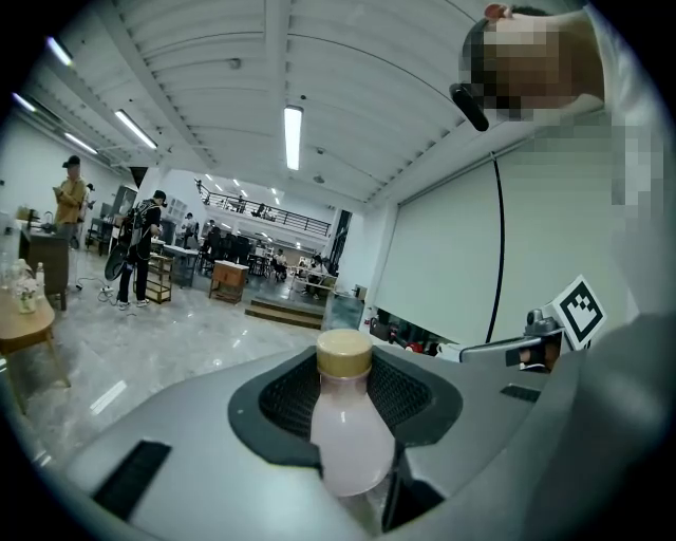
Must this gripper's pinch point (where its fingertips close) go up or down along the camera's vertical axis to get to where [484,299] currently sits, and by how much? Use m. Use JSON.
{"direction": "down", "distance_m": 0.192}

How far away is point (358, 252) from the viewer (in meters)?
3.340

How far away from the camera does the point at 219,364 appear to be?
1128 millimetres

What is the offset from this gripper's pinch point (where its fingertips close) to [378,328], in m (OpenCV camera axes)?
(0.512, 0.737, 1.921)

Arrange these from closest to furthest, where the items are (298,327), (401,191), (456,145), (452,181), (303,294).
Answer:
(456,145) → (452,181) → (401,191) → (298,327) → (303,294)

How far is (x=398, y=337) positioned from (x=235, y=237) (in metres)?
4.006

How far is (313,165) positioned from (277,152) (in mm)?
649

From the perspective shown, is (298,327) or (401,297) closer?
(401,297)

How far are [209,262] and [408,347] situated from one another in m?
4.410

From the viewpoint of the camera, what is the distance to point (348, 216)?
474.2 centimetres

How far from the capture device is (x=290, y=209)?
477.7 centimetres

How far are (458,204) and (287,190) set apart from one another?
3065 millimetres

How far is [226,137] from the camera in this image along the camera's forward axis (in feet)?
6.046

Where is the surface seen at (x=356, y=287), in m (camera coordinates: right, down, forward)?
(0.298, 0.336, 2.807)

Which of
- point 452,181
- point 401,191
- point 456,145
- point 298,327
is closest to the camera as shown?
point 456,145

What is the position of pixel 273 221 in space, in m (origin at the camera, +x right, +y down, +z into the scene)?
(-2.024, -1.451, 4.549)

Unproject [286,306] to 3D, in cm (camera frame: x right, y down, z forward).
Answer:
(-103.3, 74.4, 299.5)

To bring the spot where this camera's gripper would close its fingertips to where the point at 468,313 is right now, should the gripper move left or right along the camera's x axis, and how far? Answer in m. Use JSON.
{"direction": "right", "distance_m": 1.081}

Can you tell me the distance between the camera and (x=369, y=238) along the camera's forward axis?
2.995 metres

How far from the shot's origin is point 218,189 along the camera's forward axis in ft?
13.802

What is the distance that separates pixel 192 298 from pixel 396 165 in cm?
397.8

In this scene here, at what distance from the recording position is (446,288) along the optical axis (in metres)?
1.395

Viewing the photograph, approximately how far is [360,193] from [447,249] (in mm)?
2263

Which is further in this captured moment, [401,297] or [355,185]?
[355,185]

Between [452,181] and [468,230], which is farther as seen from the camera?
[452,181]

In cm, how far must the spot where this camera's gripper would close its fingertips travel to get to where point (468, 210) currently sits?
184.3

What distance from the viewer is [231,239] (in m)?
3.402
